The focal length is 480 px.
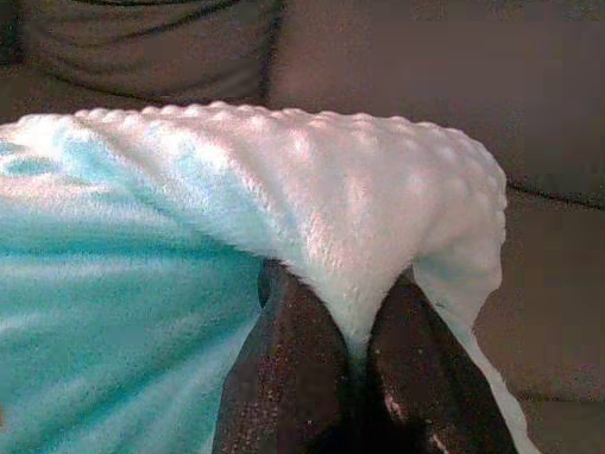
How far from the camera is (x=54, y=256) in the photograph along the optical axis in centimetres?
9.9

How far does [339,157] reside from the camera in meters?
0.099

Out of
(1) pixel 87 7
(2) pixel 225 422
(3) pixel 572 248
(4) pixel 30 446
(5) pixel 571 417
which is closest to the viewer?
(2) pixel 225 422

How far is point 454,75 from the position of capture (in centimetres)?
59.5

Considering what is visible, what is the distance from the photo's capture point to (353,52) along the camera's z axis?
0.644 m

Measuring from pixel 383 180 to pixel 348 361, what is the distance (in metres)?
0.040

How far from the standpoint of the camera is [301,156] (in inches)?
3.82

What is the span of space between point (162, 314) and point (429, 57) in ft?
1.926

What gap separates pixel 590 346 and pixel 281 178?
17.81 inches

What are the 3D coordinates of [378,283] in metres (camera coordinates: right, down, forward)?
(0.012, 0.009, 0.074)

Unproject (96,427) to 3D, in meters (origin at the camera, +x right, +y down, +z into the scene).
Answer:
(-0.039, 0.038, 0.089)

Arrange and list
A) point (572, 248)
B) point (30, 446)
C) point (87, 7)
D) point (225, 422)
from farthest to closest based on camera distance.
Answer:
point (87, 7)
point (572, 248)
point (30, 446)
point (225, 422)

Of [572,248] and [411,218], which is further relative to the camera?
[572,248]

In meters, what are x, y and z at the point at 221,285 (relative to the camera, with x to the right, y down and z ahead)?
(-0.017, 0.012, 0.101)

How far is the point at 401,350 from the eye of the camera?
6.6 centimetres

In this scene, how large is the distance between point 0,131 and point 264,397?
0.431ft

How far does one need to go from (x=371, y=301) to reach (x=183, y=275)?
0.045m

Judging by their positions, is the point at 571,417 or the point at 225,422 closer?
the point at 225,422

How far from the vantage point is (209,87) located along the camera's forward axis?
0.752 m

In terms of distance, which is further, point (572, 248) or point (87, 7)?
point (87, 7)

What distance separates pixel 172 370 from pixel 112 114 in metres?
0.076

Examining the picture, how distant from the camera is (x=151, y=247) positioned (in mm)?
100

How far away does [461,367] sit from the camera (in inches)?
2.58
